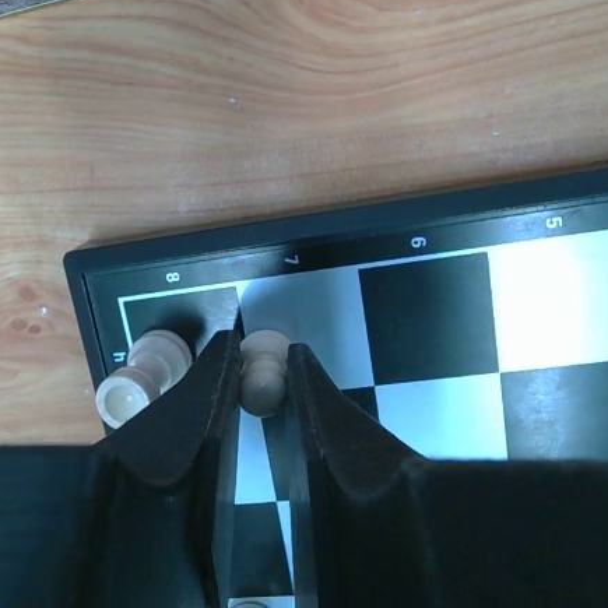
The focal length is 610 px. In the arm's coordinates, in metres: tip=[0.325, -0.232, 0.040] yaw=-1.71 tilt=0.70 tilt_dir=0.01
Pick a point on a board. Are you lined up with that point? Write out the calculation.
Board: pixel (594, 313)
Spot straight below the gripper: (263, 353)
Gap right in the picture ≈ 0.080 m
Gap up in the picture ≈ 0.011 m
Picture right, in the arm's axes = (cos(yaw), sin(yaw)) = (cos(-1.71), sin(-1.71)) = (-0.139, -0.990)
Picture up, in the arm's axes = (-sin(yaw), cos(yaw)) = (0.990, -0.139)
Move = gap right * picture right + gap up * picture up = 0.080 * (-0.139, -0.990) + 0.011 * (0.990, -0.139) = (0.000, -0.081) m
New position = tip + move = (0.325, -0.232) + (0.000, -0.081) = (0.325, -0.313) m
Length of the move = sqrt(0.000^2 + (-0.081)^2) = 0.081 m
Lined up (within 0.02 m)? 0.081 >= 0.02, so no
